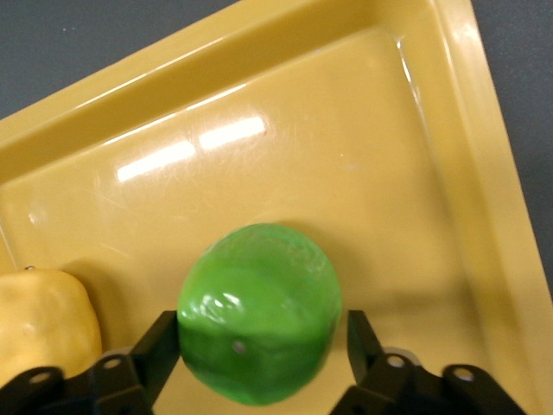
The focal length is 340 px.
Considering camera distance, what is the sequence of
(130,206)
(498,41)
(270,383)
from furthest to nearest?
(130,206) → (498,41) → (270,383)

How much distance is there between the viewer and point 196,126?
0.190 m

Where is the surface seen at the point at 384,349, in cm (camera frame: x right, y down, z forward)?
(3.7, 5.0, 11.7)

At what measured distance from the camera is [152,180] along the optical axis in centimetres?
20.0

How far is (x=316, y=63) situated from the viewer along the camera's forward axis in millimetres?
171

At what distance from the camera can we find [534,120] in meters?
0.154

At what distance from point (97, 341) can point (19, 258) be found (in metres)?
0.090

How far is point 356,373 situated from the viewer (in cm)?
13.2

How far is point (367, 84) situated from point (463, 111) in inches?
1.91

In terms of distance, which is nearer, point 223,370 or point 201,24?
point 223,370

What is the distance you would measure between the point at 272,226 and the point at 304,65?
0.282ft

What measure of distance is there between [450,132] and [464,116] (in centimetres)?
1.2

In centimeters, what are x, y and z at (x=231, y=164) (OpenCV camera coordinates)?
(-2.7, -2.5, 18.8)

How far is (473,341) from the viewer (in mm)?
172

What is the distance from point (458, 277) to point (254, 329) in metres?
0.111

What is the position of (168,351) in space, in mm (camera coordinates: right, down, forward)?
(-46, 59, 138)

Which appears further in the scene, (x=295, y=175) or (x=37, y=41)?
(x=37, y=41)

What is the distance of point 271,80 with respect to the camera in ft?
0.582

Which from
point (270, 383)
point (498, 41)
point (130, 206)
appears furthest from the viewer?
point (130, 206)

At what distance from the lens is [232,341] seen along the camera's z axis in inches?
4.96

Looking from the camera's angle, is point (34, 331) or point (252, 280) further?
point (34, 331)

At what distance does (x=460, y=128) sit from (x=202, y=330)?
5.37 inches

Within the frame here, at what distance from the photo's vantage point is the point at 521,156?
0.158m
